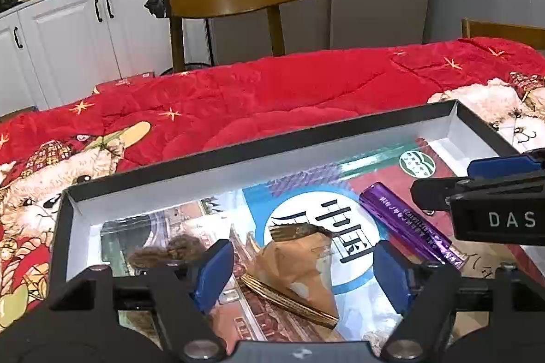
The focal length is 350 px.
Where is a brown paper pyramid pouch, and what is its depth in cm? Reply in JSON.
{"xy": [293, 264], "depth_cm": 15.9}
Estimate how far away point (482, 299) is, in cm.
8.2
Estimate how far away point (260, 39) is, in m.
1.224
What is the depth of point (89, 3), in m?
1.173
